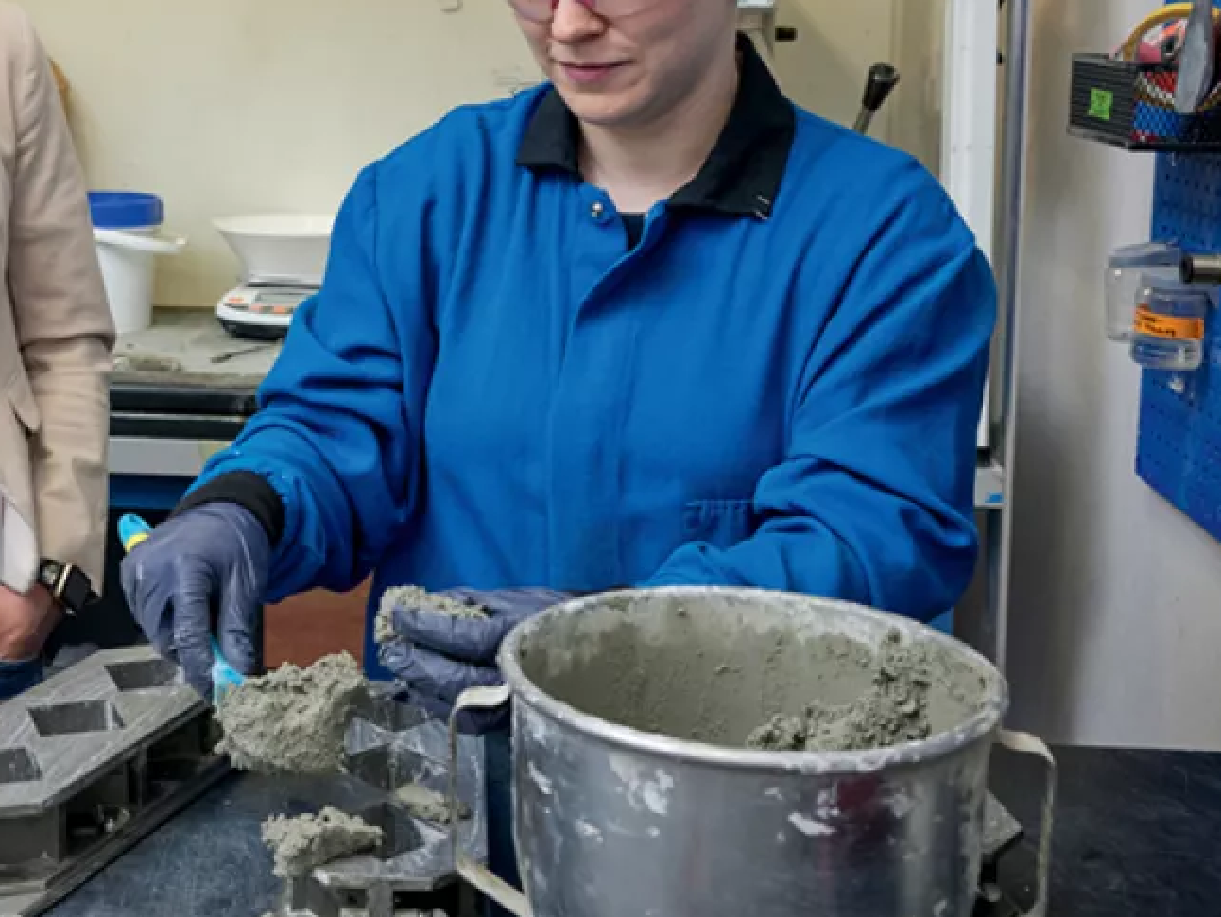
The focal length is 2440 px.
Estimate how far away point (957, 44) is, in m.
2.568
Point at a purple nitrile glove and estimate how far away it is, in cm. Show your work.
Pixel: (203, 587)
Edges: (193, 685), (208, 505)
Apparent span = √((208 - 193)² + (685 - 505)²) = 181 px
True span ≈ 11.6 cm
Depth = focal length · true span / apparent span = 2440 · 11.6 / 181 = 156.4 cm
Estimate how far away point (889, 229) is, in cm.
164.1
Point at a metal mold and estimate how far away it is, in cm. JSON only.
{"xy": [48, 789], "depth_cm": 149.5}
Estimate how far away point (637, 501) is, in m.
1.662
